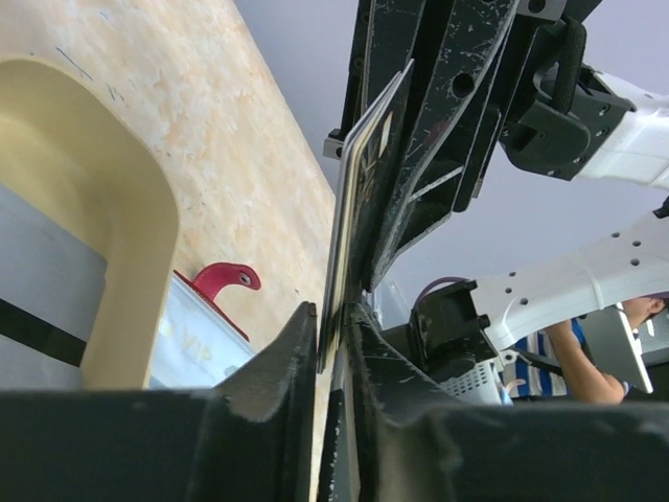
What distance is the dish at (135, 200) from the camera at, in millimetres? I'd say 231 mm.
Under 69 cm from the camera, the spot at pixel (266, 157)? yes
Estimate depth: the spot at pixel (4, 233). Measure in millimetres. Depth: 178 mm.
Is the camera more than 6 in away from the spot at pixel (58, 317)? yes
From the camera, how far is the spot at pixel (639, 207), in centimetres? Around 72.8 cm.
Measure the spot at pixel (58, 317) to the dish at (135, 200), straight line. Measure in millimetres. Straight line: 72 mm.
